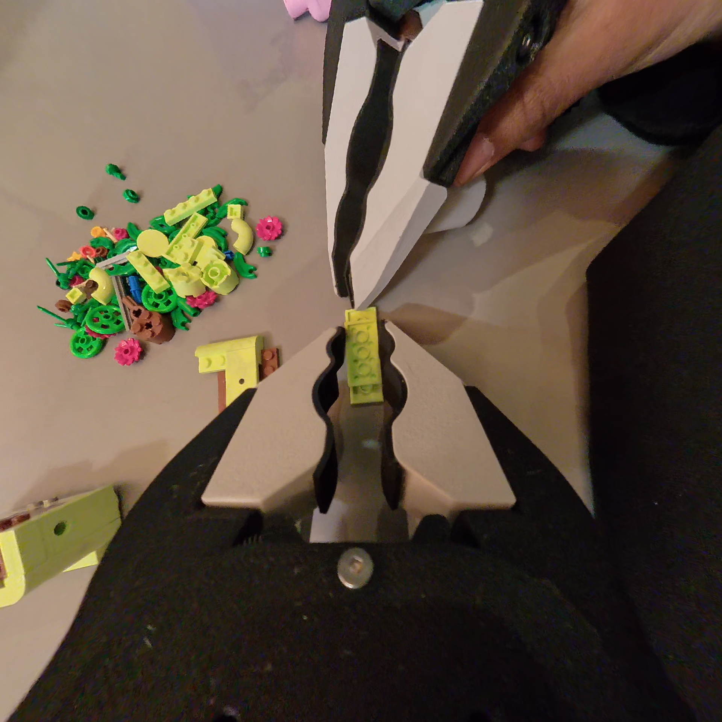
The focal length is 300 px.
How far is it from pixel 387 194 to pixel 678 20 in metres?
0.102

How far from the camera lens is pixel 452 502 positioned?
64 millimetres

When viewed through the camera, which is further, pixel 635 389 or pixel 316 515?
pixel 316 515

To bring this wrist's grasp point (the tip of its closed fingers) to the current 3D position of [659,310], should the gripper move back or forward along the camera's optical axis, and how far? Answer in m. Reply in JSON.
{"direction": "back", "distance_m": 0.043}

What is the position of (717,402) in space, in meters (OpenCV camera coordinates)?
(0.110, 0.013, 0.094)

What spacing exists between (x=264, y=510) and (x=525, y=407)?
0.398 feet

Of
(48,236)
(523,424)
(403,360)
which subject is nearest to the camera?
(403,360)

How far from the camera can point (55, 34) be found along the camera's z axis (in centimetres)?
23.5

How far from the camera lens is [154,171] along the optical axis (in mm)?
194

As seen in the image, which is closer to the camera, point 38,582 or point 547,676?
point 547,676

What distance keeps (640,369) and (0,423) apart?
31.1 centimetres

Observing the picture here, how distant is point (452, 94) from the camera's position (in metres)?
0.086

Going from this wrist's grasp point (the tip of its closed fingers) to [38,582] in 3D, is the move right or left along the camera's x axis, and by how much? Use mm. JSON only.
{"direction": "left", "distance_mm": 119}

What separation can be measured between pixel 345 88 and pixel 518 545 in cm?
15.8

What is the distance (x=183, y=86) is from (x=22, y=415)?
0.230 m

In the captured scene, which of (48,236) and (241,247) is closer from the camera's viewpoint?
(241,247)

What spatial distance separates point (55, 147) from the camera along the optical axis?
8.22 inches

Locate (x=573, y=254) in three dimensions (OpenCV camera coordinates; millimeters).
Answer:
(105, -53, 149)

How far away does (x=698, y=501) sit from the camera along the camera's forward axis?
93 mm

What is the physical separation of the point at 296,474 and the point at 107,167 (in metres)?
0.240

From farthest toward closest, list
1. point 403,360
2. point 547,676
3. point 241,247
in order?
point 241,247 > point 403,360 > point 547,676

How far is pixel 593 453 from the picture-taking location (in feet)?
0.412

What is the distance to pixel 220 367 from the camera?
0.153 meters

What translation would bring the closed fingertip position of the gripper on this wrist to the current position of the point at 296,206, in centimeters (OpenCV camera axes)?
(-3.8, -7.5, 2.3)

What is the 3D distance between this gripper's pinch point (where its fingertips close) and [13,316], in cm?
21.2

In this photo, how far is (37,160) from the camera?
0.683ft

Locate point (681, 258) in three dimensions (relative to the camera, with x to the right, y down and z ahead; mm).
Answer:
(111, -35, 105)
